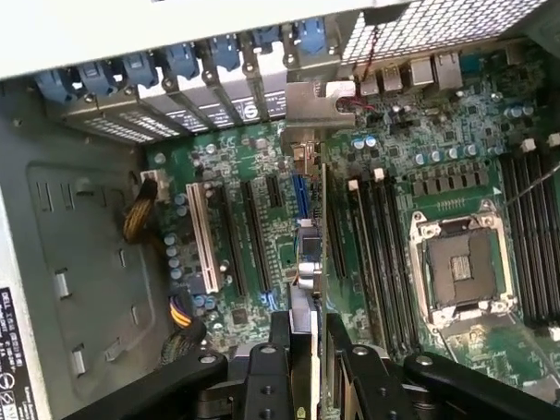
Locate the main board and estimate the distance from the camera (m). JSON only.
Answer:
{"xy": [445, 152], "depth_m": 0.284}

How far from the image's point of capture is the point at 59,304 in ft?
0.551

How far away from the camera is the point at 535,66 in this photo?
0.927 ft

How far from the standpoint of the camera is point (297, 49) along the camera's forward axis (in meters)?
0.175

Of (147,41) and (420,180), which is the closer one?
(147,41)

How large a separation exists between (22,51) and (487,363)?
35.9cm

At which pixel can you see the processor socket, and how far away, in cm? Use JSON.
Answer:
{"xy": [463, 262], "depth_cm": 28.8}

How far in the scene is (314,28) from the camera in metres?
0.161

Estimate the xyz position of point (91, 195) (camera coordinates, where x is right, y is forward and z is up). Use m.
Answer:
(-0.111, 0.212, 0.009)

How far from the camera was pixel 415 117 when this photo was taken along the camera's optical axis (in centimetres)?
28.5

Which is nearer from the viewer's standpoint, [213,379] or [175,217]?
[213,379]

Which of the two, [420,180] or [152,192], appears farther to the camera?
[420,180]

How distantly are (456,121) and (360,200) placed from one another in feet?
0.324

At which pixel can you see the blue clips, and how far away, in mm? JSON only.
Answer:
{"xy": [183, 60], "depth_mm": 165}

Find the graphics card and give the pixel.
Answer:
(310, 262)

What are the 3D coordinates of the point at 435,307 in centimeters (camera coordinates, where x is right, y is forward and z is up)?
(12.4, 28.8, -7.8)

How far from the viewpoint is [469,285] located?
0.943 ft

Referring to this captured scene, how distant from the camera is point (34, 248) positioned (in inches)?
6.25

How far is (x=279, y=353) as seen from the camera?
0.344 ft

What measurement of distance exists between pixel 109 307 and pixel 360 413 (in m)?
0.176

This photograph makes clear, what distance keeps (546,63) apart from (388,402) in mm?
315
